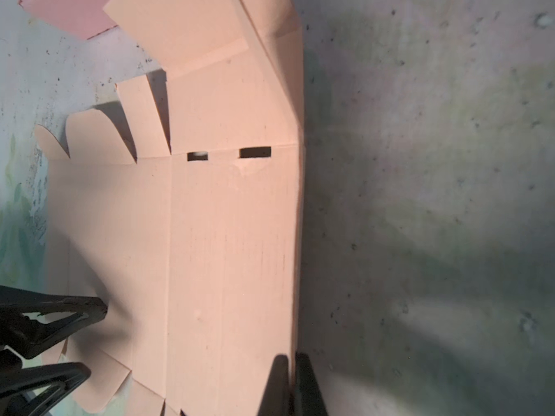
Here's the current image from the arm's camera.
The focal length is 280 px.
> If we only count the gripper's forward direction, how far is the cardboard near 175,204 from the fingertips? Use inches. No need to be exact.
about 3 in
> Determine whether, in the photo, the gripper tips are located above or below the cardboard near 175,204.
below
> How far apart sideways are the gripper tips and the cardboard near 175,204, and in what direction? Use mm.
63 mm to the left
